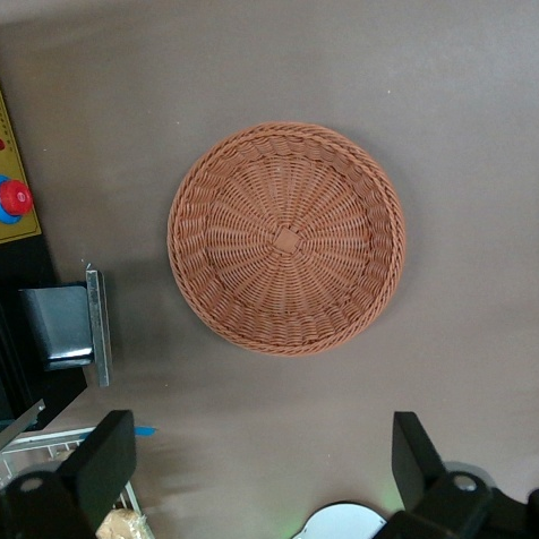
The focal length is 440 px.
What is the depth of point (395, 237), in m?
0.53
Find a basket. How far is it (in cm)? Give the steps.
Location: (288, 223)
Endpoints: (168, 238), (404, 238)
Apparent span = 404 - 168 = 236 px
True span ≈ 29.0 cm
Depth = focal length × true span / apparent span = 440 × 29.0 / 236 = 54.1 cm
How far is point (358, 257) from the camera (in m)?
0.58
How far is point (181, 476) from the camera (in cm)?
71.3
